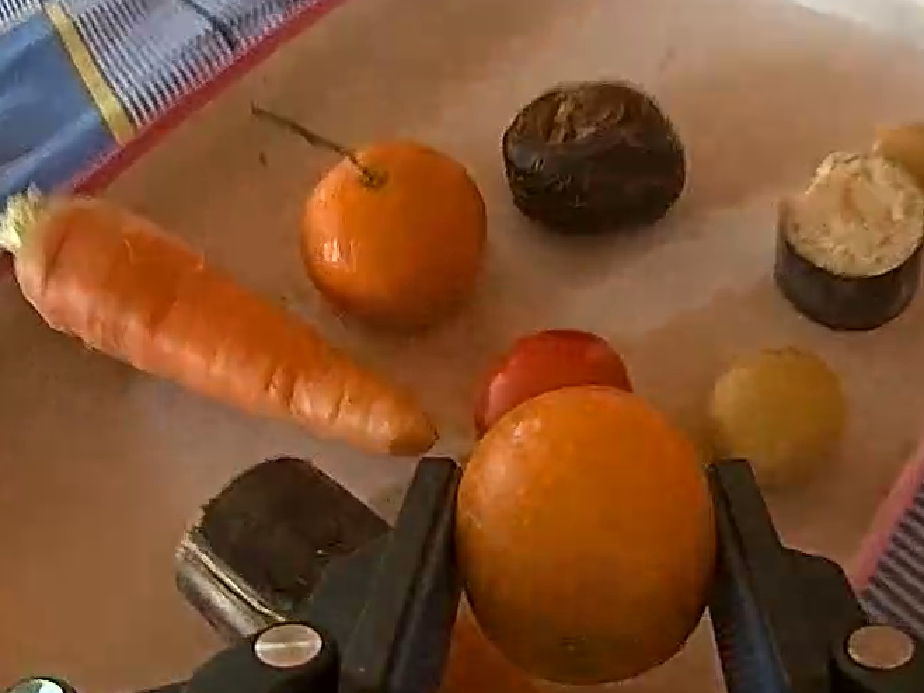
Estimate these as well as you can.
- Answer false or true: the small red fruit at (547, 359) is to the left of the carrot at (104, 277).
= false
- Suppose the image is mirrored top-to-bottom; is the carrot then positioned lower in it than the orange at (586, 523)?
= yes
- Which is nearer to bumping into the top border of the picture: the orange at (586, 523) or the carrot?
= the carrot
- Compared with panning left, does panning the camera right carry more or less chance of the carrot blocking the middle of the view?
= less
- Suppose you skip the small red fruit at (547, 359) except when it is farther from the camera than the orange at (586, 523). Do you skip the small red fruit at (547, 359)?
= no
